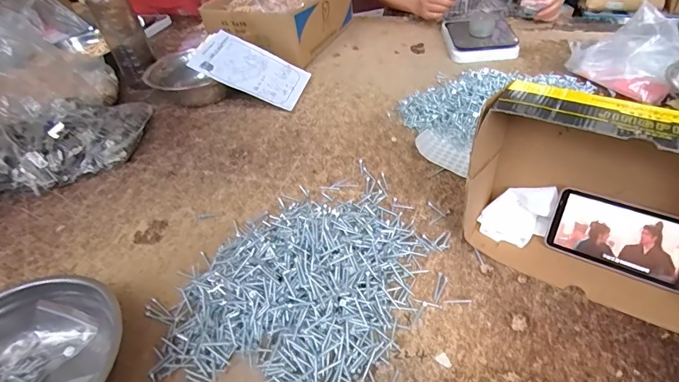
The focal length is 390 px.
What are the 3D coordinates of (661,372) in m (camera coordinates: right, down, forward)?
(0.303, 0.171, 0.360)

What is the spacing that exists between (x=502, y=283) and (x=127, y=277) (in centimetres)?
46.4

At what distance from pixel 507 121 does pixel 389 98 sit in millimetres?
354

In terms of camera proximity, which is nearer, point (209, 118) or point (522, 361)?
point (522, 361)

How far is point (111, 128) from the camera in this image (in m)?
0.737

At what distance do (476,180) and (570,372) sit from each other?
209 millimetres

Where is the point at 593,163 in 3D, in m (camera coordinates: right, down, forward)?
(0.289, -0.032, 0.428)

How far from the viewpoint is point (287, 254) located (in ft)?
1.466

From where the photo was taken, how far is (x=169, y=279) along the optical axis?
0.509 metres

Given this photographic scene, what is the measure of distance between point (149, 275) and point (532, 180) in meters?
0.500

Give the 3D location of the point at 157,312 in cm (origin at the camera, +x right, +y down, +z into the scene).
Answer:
(-20.7, 13.8, 46.5)

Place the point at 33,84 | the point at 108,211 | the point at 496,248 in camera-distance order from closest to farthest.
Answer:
the point at 496,248
the point at 108,211
the point at 33,84

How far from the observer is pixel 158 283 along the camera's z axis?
0.506m

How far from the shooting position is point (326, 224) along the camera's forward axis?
47.8cm

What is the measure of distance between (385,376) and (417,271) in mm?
128

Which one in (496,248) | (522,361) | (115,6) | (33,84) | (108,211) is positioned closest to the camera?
(522,361)

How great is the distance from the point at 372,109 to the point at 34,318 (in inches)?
22.94

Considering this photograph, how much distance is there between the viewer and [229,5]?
0.954 metres

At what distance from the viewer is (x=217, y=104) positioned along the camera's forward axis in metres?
0.835

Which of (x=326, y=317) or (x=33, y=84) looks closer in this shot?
(x=326, y=317)

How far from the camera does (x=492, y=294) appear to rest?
0.440 m

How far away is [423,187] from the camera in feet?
1.906

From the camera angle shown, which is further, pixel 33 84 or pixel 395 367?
pixel 33 84
